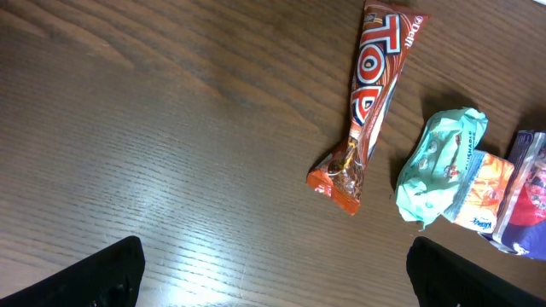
- left-right and up-down from the gripper's centerline to the red snack bag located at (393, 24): right by 90 millimeters, up by 69 millimeters
- the red snack bag approach-axis distance ahead of gripper: 161 millimeters
- TCP approach distance the green packet: 136 millimeters
- the green packet side relative to gripper (left/right): right
